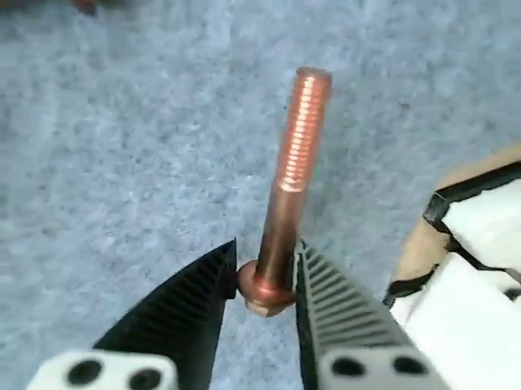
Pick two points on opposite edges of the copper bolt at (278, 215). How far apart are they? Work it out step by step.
Physical size ≈ 7.4 cm
Endpoints: (261, 314), (305, 67)
Apparent size = √((305 - 261)² + (314 - 67)²) = 251 px
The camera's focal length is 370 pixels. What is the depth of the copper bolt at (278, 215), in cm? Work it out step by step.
Distance from the camera = focal length · physical size / apparent size = 370 · 7.4 / 251 = 10.9 cm
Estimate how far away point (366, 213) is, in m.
0.149
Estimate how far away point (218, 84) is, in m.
0.109
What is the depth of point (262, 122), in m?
0.118
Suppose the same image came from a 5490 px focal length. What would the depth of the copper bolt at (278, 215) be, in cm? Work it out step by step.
Distance from the camera = focal length · physical size / apparent size = 5490 · 7.4 / 251 = 161.9 cm
